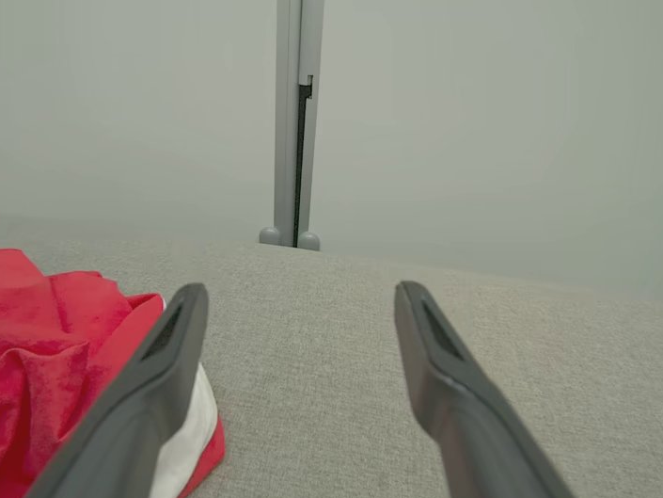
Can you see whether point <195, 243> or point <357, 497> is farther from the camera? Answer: point <195, 243>
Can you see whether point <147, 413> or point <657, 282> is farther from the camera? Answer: point <657, 282>
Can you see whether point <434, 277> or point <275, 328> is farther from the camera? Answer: point <434, 277>
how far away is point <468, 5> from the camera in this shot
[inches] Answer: 25.8 inches
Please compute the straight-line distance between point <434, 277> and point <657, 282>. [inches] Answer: 21.6 inches
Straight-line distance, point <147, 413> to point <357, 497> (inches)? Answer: 7.4 inches
